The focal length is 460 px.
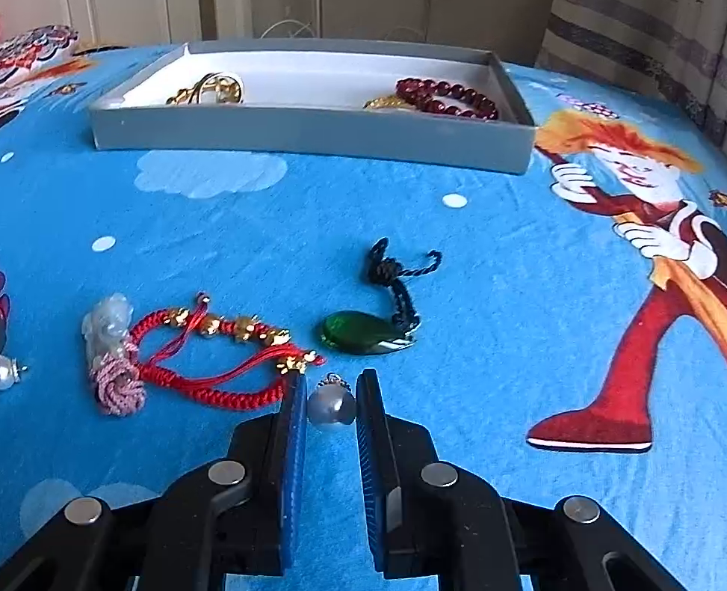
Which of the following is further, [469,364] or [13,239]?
[13,239]

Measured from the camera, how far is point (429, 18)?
83.1cm

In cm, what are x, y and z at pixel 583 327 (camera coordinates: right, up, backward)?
(9.2, -1.4, -17.8)

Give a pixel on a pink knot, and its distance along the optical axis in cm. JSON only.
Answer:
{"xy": [121, 391], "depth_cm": 13.5}

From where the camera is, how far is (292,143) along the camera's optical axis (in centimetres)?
26.2

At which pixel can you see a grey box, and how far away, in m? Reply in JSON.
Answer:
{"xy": [309, 142], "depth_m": 0.260}

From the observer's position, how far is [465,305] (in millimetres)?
185

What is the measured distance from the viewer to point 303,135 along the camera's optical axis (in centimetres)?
25.7

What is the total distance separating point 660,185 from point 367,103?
0.218 metres

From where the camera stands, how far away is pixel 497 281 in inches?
7.70

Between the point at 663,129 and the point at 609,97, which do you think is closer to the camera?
the point at 663,129

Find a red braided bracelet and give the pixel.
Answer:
[218,358]

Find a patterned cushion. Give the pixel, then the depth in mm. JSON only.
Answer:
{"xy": [10, 66], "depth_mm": 586}

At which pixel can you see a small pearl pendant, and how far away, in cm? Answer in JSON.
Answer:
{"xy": [331, 407], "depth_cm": 11.6}

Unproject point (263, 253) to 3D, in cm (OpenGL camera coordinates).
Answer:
(-4.5, 1.9, -20.3)

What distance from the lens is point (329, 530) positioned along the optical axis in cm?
12.0

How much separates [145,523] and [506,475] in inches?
4.28

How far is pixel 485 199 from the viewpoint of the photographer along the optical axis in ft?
0.787

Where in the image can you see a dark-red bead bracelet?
(447, 97)

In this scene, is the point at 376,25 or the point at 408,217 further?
the point at 376,25

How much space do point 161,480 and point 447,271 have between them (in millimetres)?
140

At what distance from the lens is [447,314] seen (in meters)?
0.181
